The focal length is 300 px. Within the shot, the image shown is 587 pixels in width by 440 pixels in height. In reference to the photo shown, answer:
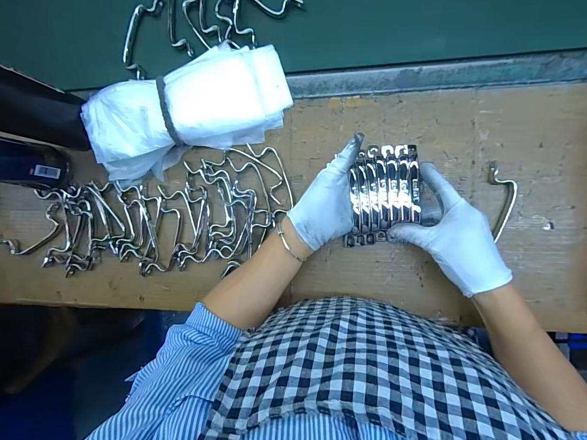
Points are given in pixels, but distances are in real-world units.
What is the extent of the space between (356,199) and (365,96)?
0.491ft

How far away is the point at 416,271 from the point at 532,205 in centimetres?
16.5

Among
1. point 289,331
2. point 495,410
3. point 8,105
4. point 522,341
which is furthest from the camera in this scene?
point 8,105

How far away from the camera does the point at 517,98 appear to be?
399mm

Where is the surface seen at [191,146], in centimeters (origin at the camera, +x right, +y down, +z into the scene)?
(-15.2, -11.0, 44.6)

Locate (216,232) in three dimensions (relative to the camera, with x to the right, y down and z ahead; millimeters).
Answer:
(-114, 18, 439)

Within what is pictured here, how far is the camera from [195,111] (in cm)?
41.6

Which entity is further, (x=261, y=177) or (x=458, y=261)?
(x=261, y=177)

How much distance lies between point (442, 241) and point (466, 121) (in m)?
0.180

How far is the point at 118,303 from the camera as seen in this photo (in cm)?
47.9

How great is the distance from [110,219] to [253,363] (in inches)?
14.62

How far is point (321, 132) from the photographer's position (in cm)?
43.5

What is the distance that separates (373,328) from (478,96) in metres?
0.338

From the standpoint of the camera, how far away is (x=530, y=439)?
7.42 inches

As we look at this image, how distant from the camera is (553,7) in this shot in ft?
2.280

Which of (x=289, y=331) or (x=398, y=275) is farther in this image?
(x=398, y=275)

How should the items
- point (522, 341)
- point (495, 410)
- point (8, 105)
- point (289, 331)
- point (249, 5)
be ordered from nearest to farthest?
point (495, 410)
point (289, 331)
point (522, 341)
point (8, 105)
point (249, 5)

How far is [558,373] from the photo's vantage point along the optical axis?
31.4 centimetres

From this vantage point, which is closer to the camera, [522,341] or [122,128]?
[522,341]

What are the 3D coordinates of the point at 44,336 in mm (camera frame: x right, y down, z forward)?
(-626, 294, 735)

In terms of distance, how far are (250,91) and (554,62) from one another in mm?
391

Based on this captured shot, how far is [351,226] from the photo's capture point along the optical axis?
0.392 m

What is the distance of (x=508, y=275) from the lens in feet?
1.056
